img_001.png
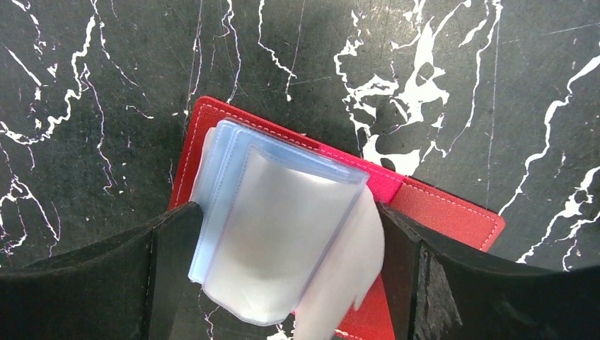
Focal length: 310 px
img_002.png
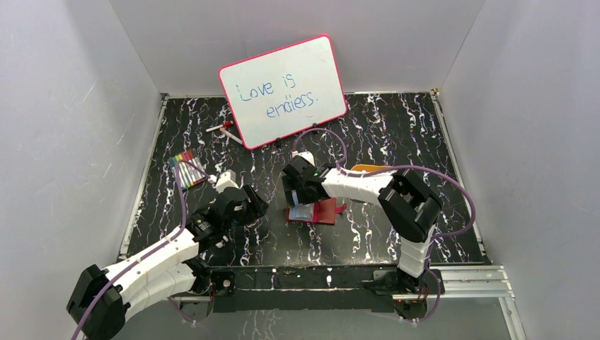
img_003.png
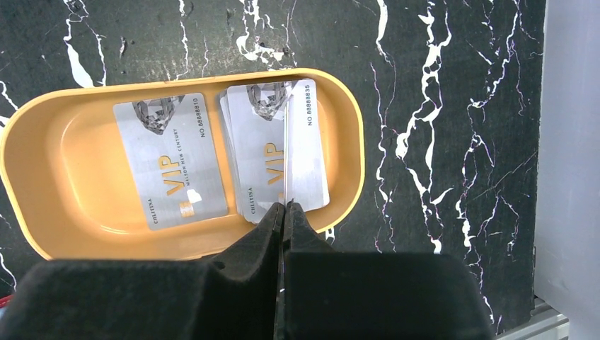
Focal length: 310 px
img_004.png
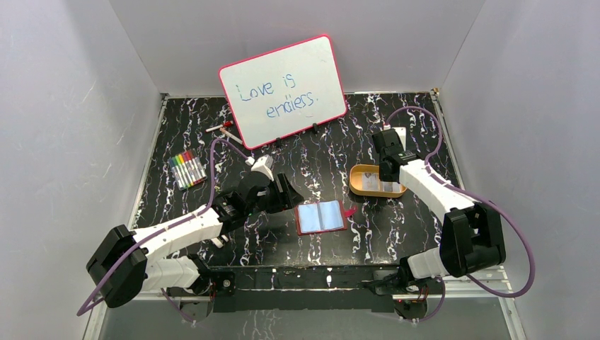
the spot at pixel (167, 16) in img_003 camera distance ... 7.2 in
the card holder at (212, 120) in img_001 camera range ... 5.5 in
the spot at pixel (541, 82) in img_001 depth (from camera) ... 5.0 in
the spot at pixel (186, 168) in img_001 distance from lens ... 6.0 in
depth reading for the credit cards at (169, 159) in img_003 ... 7.8 in
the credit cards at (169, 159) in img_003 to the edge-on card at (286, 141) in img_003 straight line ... 3.1 in
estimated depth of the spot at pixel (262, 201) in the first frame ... 5.5 in
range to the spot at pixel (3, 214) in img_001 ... 6.7 in
